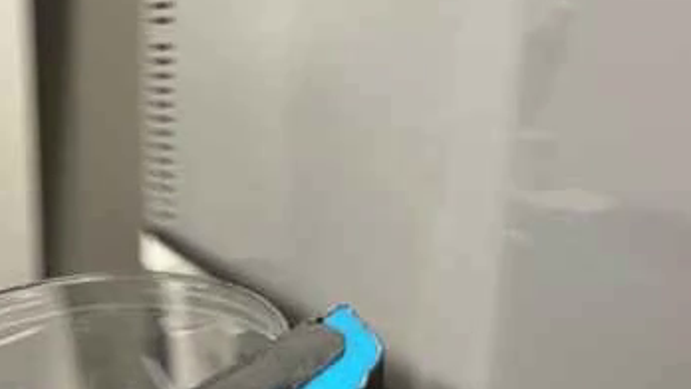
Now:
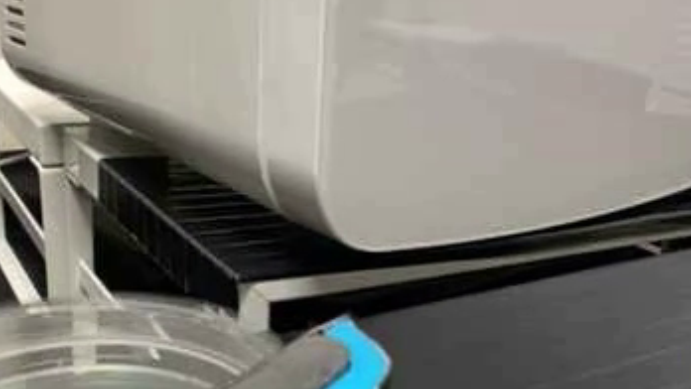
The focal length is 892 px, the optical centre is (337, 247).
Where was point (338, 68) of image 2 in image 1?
[506, 296]
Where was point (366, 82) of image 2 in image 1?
[532, 307]
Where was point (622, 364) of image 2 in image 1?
out of view
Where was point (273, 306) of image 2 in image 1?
out of view
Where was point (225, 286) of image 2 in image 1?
out of view
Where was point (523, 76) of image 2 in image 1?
[682, 286]
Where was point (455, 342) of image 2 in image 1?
out of view
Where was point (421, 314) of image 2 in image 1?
out of view
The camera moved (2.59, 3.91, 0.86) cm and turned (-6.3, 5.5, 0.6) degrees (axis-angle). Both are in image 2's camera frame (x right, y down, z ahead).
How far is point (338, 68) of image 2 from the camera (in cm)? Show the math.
Same point in image 1: (506, 296)
Lens distortion: small
With the camera's turn undone = (506, 296) rotated by (6.3, -5.5, -0.6) degrees = (419, 196)
Shift in y = 196 - 68 = 128 px
Pixels from centre = 196 - 247 = -51 px
Depth = (focal length * move down - pixels from centre * move ahead) / shift = (892 * 3.91 - (-51) * 0.86) / 128 = (3487.72 - (-43.86)) / 128 = 3531.58 / 128 = 27.6 cm
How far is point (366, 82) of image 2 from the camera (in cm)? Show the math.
Same point in image 1: (532, 307)
Lens distortion: small
With the camera's turn undone = (532, 307) rotated by (6.3, -5.5, -0.6) degrees = (444, 207)
Shift in y = 207 - 82 = 125 px
Pixels from centre = 207 - 247 = -40 px
Depth = (focal length * move down - pixels from centre * move ahead) / shift = (892 * 3.91 - (-40) * 0.86) / 125 = (3487.72 - (-34.4)) / 125 = 3522.12 / 125 = 28.2 cm
